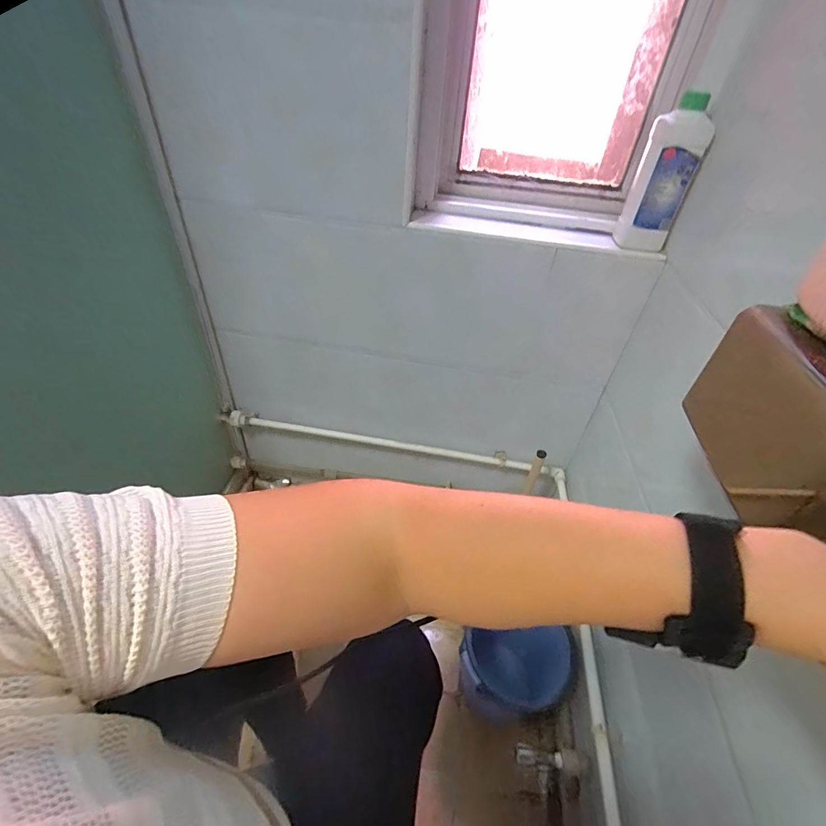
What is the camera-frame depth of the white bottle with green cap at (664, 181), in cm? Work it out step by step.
Edges: (700, 91), (632, 251)
True size parallel to the image plane ≈ 28.5 cm
Apparent size = √((700 − 632)² + (251 − 91)²) = 174 px
Focal length ≈ 410 px
Distance = focal length × true size / apparent size = 410 × 28.5 / 174 = 67.2 cm
